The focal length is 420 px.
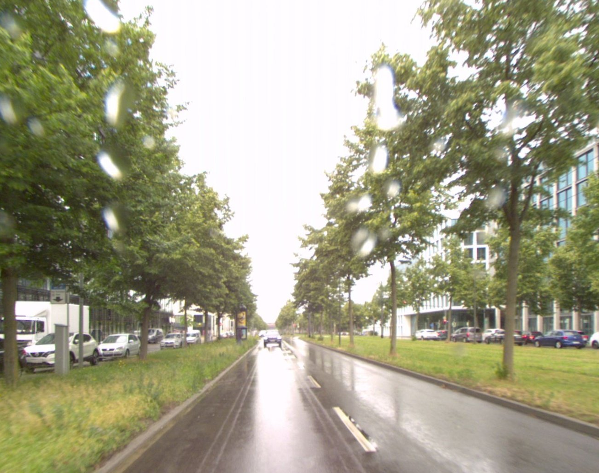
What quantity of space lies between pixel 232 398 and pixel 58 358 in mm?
9465

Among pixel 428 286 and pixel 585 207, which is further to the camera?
pixel 428 286

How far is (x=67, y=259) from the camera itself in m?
10.7

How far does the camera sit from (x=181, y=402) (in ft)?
27.8

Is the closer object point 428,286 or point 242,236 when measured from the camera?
point 242,236

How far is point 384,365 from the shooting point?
15588 mm

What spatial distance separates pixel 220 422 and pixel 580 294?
145 feet

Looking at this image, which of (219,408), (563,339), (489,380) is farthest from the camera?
(563,339)

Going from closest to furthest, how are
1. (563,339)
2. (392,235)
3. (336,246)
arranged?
(392,235) → (336,246) → (563,339)

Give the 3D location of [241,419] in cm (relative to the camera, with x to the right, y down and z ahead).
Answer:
(-110, 342, 736)

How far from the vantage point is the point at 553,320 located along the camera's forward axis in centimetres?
6436

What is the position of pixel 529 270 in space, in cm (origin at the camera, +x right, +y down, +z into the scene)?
(1583, 255, 3035)

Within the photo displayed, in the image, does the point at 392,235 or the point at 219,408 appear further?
the point at 392,235

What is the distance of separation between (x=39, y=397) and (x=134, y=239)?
4872 mm

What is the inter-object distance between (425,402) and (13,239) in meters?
8.48

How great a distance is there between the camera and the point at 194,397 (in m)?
9.60

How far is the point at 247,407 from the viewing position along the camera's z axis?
8.51 meters

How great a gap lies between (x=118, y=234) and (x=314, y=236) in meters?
11.7

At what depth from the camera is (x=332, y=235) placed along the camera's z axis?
2020cm

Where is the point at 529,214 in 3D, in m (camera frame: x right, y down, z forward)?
(5.43, -0.43, 10.75)

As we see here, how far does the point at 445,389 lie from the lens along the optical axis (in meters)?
9.69

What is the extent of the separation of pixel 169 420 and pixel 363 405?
3.80m

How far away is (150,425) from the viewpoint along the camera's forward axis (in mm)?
6384
